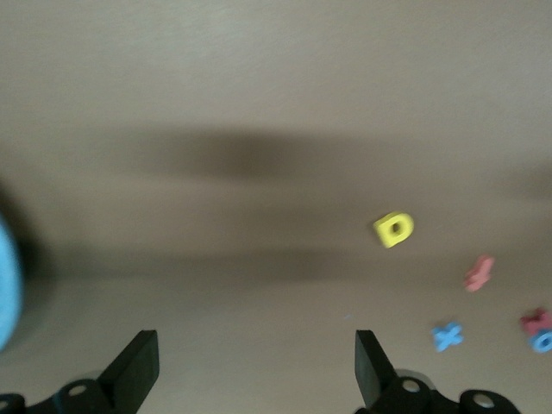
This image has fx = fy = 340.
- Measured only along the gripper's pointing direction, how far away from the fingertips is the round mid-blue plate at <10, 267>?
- 0.046 m
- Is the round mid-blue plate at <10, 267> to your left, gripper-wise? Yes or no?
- Yes
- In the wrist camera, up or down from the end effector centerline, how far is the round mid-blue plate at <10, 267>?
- 0.022 m up
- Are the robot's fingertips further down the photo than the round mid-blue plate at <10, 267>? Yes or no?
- Yes
